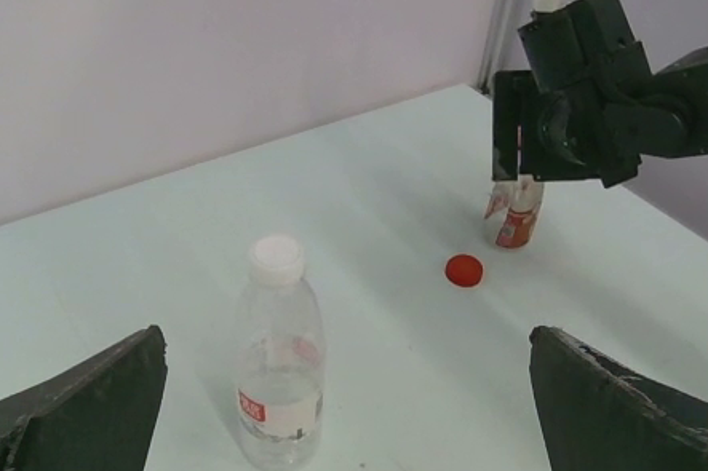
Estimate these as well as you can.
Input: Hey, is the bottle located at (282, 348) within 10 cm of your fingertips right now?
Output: No
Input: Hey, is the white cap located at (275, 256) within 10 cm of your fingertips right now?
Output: No
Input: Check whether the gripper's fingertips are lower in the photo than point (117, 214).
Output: Yes
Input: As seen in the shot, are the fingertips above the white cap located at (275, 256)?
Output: No
